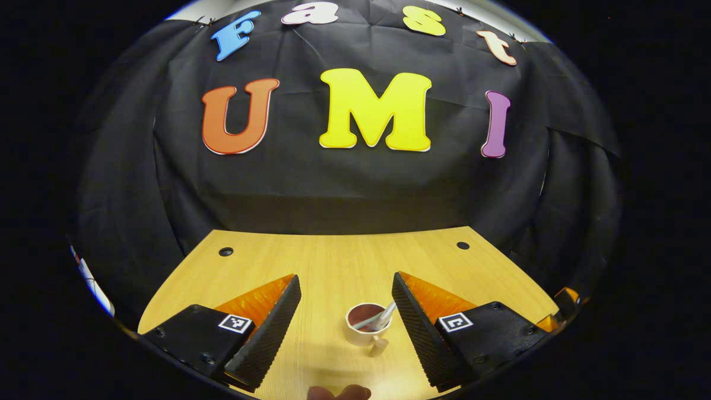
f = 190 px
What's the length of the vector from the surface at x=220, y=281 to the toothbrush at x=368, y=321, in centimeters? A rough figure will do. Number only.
37
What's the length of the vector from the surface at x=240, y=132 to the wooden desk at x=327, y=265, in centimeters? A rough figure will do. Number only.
52
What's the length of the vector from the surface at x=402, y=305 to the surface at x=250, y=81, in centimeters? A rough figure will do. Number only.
71
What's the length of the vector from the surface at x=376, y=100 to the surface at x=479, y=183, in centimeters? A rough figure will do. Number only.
50
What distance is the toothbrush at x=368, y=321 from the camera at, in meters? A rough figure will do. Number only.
0.24
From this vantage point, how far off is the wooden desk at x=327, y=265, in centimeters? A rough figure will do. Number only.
47
